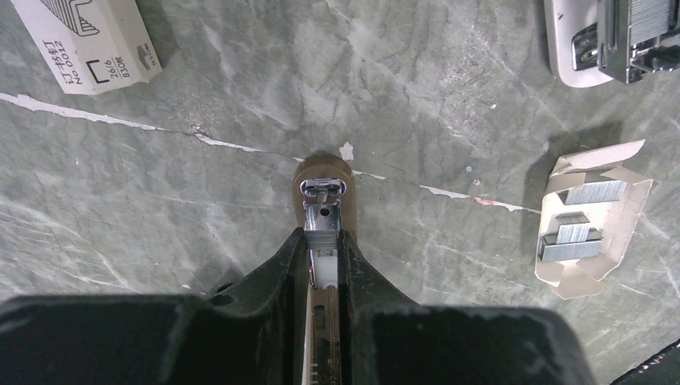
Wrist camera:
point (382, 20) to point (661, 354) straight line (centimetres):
30.2
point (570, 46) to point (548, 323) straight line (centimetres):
11.5
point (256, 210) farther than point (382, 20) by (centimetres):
5.0
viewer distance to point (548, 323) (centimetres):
3.3
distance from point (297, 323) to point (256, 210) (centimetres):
8.3
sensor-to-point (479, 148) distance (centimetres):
14.6
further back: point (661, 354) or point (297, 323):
point (661, 354)
